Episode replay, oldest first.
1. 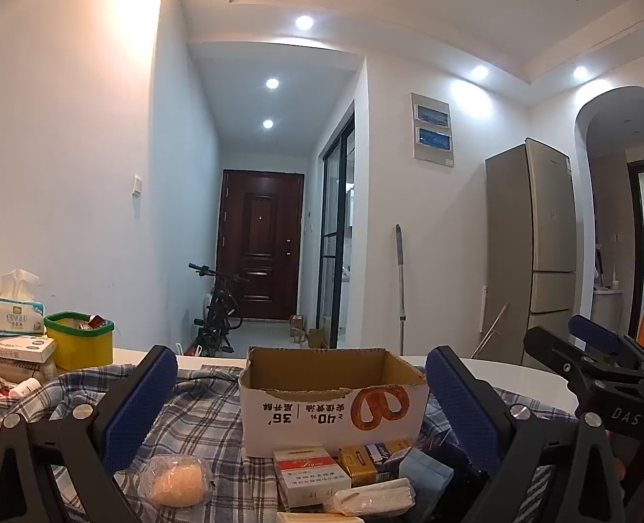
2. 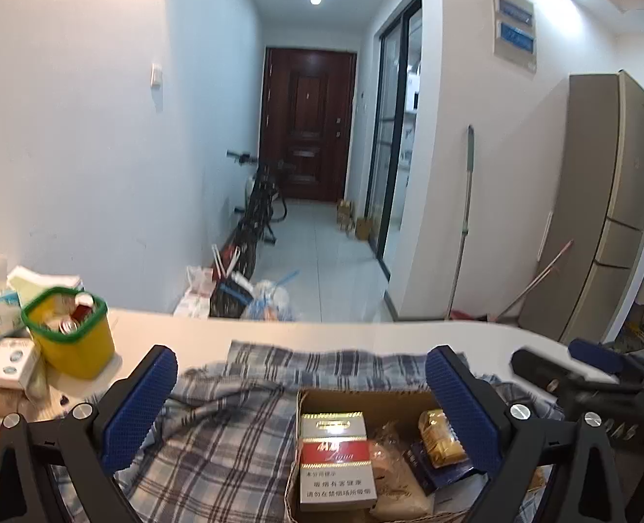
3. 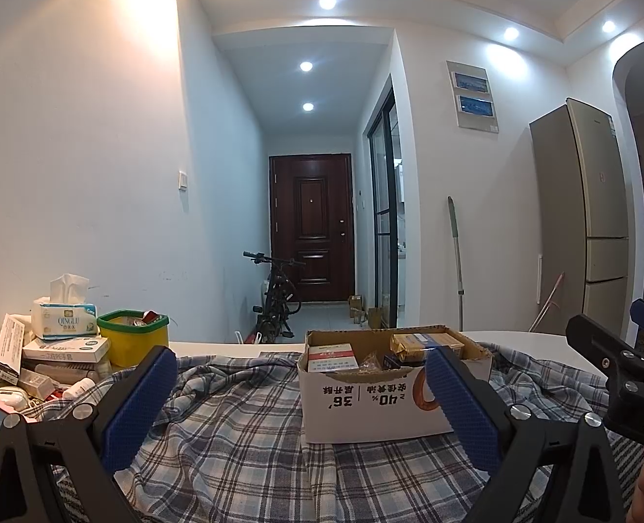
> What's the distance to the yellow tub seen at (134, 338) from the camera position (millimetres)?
It's about 426 mm away.
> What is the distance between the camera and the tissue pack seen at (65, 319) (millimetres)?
Estimated at 383 mm.
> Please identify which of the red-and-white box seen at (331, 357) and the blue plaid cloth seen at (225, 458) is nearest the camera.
The closer one is the blue plaid cloth.
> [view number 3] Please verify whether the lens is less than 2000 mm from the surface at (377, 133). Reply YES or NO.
NO
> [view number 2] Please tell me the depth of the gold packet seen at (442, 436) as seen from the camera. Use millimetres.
It's about 205 mm away.
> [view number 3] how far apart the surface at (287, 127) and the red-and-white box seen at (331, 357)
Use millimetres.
Somewhere around 3927 mm.
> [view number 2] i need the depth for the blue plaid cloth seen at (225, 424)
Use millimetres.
The camera is 291 mm from the blue plaid cloth seen at (225, 424).
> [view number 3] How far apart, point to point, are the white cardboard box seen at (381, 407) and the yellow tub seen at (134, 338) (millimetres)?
That's roughly 406 mm.
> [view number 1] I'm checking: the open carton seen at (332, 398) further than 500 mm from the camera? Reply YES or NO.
NO
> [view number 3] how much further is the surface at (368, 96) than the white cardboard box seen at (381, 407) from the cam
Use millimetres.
Around 2417 mm, I think.
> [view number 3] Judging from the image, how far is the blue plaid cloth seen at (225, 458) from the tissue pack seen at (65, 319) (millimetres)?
They're about 398 mm apart.
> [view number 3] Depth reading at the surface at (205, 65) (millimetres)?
Depth: 1481 mm.
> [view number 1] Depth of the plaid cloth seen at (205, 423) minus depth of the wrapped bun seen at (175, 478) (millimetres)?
The plaid cloth seen at (205, 423) is 161 mm farther back.
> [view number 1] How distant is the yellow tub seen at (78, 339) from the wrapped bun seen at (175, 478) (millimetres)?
They're about 344 mm apart.
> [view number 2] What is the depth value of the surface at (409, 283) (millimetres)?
1613 mm or so.
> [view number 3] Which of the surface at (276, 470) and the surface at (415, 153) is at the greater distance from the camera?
The surface at (415, 153), I'd say.
